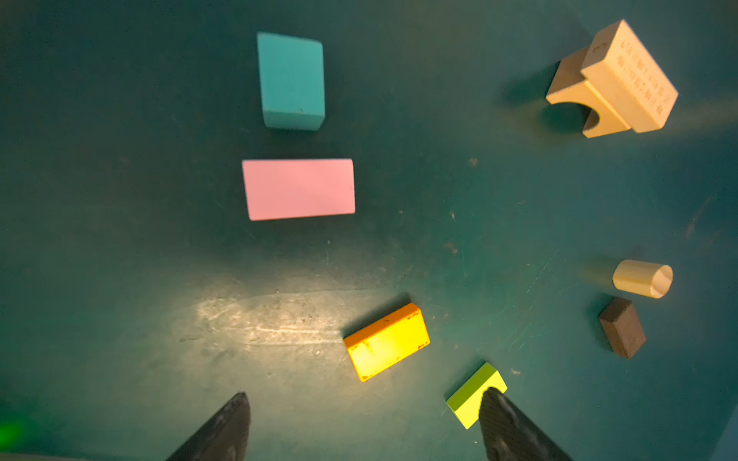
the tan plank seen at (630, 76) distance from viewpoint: 6 in
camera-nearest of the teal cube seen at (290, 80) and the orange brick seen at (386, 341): The teal cube
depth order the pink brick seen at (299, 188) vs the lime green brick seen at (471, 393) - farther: The lime green brick
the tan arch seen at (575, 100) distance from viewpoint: 7 in
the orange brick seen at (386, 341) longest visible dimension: 2 in
